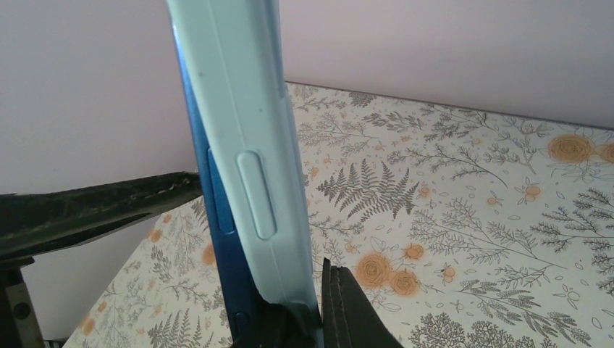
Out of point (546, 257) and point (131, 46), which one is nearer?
point (546, 257)

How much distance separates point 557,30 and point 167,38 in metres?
0.64

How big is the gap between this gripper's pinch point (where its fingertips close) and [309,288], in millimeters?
31

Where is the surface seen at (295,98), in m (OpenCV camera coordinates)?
(-0.028, -0.162, 0.649)

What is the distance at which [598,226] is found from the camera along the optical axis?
302 mm

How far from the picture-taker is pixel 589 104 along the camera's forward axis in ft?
1.11

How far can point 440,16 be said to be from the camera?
1.144 ft

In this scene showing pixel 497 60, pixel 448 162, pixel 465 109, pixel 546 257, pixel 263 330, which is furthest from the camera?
pixel 465 109

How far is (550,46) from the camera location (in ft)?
1.01

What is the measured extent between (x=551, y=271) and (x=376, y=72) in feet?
1.17

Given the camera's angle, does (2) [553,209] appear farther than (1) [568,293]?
Yes

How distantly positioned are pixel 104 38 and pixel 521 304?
28.82 inches

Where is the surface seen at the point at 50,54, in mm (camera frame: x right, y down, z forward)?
(-429, -203, 512)

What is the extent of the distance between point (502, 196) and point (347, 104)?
29.8cm

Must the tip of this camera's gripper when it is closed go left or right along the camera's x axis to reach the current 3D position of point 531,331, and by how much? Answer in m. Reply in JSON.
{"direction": "right", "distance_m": 0.206}

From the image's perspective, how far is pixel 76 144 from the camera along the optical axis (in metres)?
0.57

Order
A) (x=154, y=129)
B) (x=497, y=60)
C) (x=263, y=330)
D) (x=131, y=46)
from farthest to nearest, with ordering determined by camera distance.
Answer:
(x=154, y=129), (x=131, y=46), (x=497, y=60), (x=263, y=330)

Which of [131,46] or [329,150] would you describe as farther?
[131,46]

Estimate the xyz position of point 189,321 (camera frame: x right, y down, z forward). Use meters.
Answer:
(-0.187, 0.226, 0.484)

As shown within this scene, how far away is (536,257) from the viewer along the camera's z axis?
314 millimetres

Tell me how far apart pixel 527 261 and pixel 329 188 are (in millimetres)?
265

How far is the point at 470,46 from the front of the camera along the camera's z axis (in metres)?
0.36

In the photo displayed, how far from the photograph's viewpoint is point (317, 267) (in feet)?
1.40

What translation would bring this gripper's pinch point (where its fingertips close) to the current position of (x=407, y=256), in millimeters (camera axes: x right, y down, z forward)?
(118, 62, 281)

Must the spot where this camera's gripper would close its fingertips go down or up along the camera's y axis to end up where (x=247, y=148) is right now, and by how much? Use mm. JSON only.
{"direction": "up", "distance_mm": 38}

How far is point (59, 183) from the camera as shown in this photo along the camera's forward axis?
0.57 m

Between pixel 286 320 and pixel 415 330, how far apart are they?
319 millimetres
